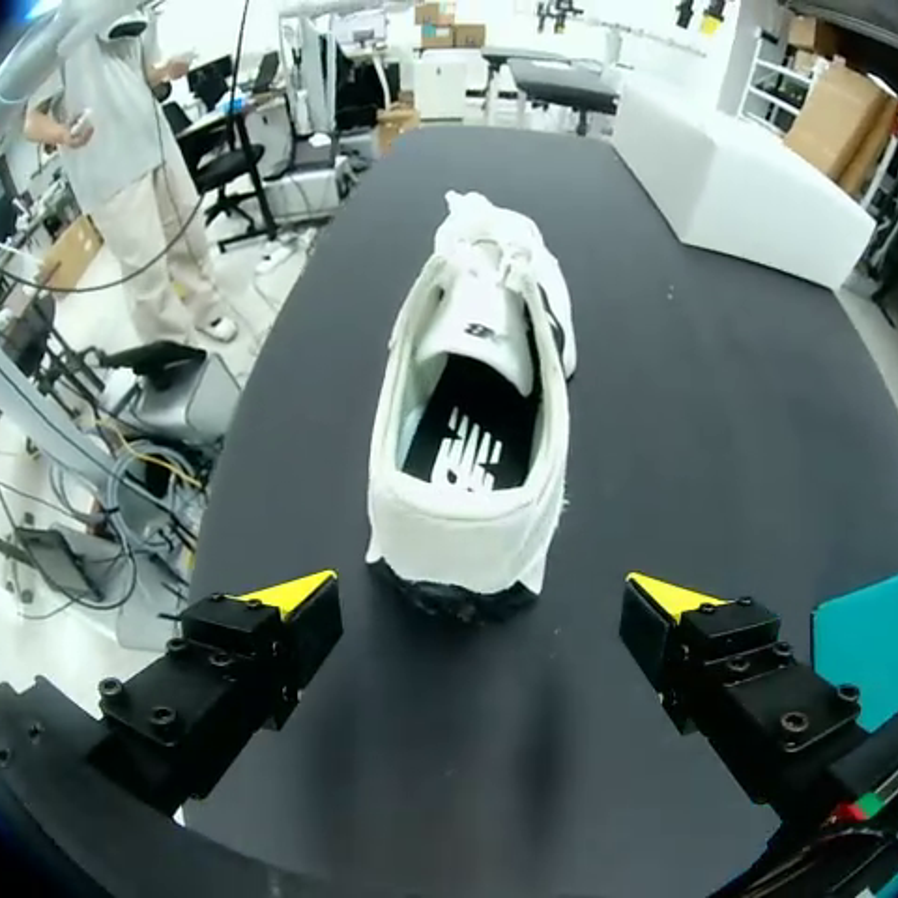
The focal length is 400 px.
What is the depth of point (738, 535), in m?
0.215
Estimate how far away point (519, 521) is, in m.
0.124
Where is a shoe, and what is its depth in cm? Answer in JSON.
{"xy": [466, 406], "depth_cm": 21.0}
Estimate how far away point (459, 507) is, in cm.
11.7
